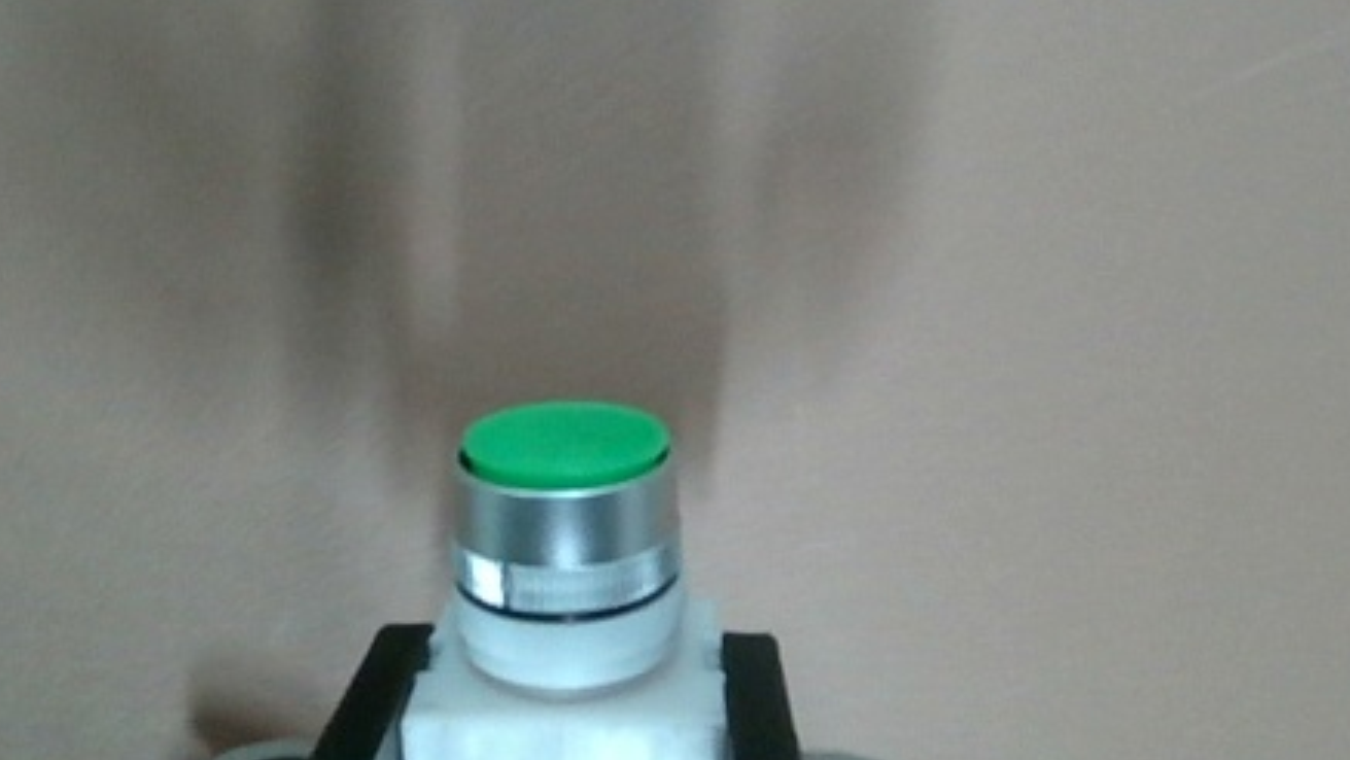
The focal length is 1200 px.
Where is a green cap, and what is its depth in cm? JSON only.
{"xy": [551, 443], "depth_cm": 14.4}
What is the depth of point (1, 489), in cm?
18.4
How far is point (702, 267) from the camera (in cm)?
18.5
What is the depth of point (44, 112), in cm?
17.2
